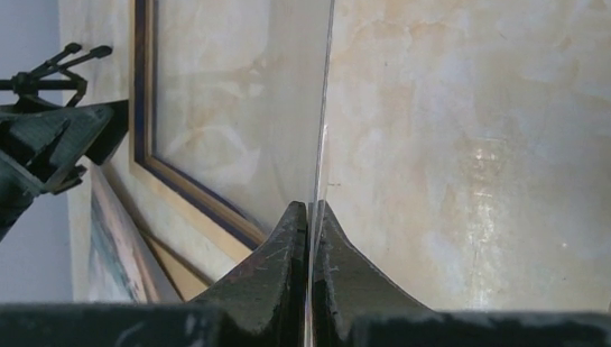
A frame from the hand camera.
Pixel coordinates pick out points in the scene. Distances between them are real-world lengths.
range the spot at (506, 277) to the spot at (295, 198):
131 mm
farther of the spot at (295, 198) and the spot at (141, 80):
the spot at (141, 80)
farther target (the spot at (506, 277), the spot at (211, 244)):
the spot at (211, 244)
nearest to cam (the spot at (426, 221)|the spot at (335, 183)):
the spot at (426, 221)
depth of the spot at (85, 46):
673 mm
